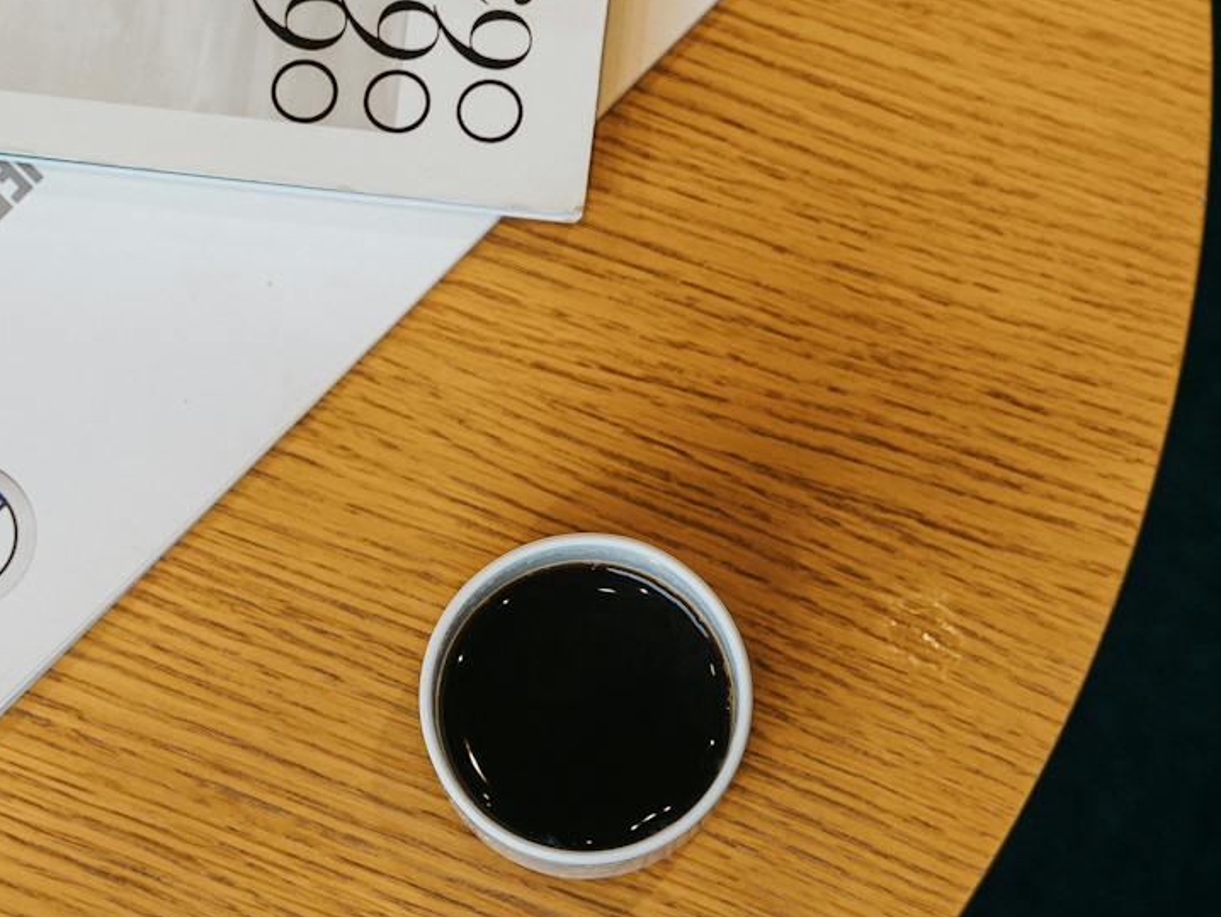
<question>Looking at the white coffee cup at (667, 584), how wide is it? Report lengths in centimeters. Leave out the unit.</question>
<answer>6.3</answer>
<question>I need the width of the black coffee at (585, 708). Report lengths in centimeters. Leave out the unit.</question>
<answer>5.5</answer>
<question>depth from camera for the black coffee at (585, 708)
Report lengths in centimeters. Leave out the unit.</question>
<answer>50.4</answer>
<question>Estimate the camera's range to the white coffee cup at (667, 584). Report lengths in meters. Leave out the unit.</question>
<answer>0.500</answer>
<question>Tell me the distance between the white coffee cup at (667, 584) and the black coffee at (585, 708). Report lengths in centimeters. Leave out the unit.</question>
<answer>2.7</answer>
